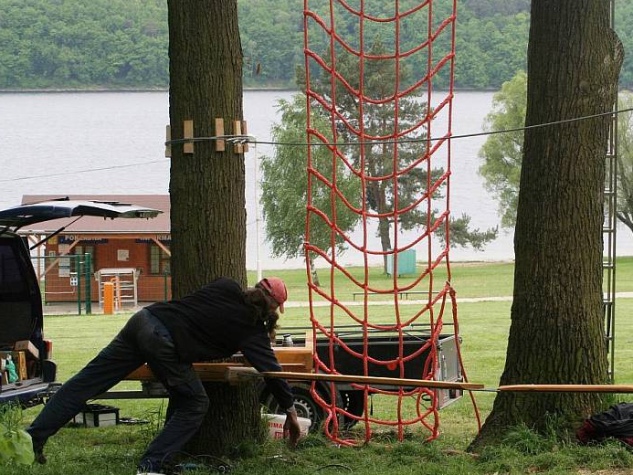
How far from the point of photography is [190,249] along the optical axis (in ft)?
44.4

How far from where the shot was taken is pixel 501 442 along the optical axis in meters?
13.5

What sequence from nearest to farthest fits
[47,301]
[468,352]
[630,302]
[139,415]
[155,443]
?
1. [155,443]
2. [139,415]
3. [468,352]
4. [630,302]
5. [47,301]

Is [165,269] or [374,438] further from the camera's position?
[165,269]

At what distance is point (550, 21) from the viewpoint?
14.2 m

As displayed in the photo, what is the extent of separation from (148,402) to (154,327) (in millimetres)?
10659

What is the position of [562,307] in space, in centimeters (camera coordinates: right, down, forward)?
(164, 47, 1388)

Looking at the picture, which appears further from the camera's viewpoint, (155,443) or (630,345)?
(630,345)

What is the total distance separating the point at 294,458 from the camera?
13383mm

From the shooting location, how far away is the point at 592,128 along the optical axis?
555 inches

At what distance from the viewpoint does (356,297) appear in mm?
65219

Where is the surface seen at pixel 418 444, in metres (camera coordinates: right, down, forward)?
(0.71, 1.44, 14.47)

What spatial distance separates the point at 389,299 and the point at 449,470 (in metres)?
57.6

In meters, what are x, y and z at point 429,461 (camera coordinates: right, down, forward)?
(0.71, 1.40, 13.00)

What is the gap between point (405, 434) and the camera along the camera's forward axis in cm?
1660

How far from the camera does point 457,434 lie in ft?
56.1

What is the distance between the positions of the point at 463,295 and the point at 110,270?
1195 centimetres

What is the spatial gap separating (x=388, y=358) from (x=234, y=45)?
4579 mm

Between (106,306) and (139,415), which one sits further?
(106,306)

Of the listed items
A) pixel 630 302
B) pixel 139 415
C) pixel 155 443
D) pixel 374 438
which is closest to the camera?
pixel 155 443

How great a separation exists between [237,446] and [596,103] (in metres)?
3.37

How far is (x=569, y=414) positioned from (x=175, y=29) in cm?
361

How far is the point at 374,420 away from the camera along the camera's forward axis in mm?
15630
